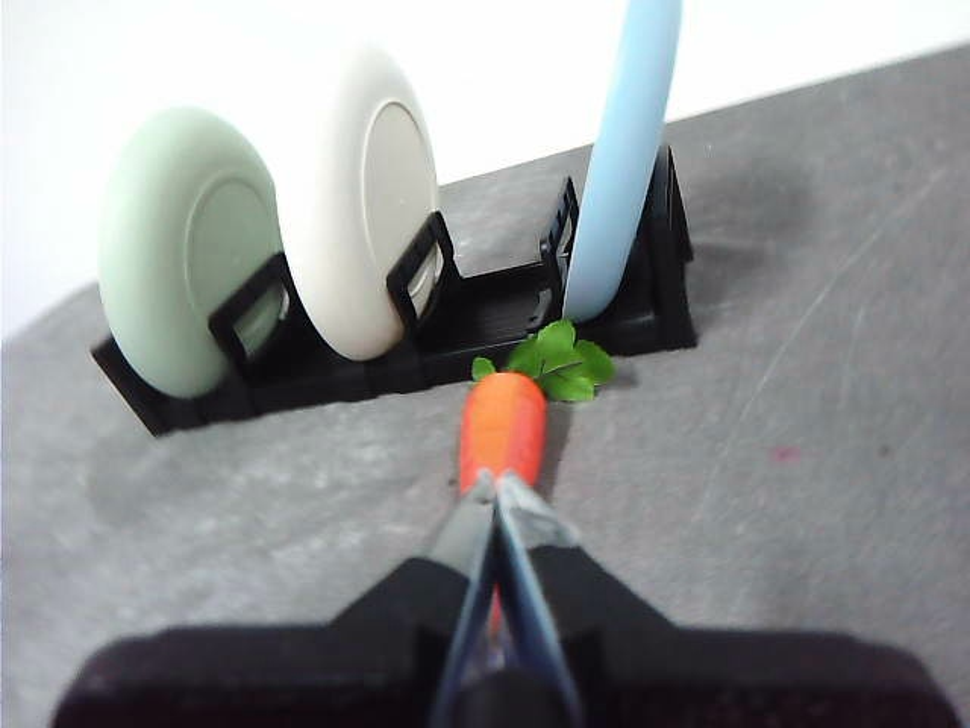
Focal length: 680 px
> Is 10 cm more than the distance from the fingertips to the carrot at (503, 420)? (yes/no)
No
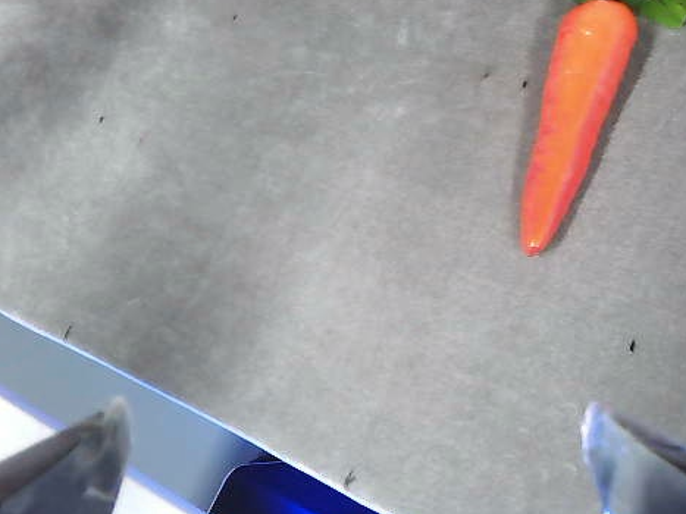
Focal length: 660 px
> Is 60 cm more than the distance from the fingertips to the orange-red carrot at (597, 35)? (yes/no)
Yes
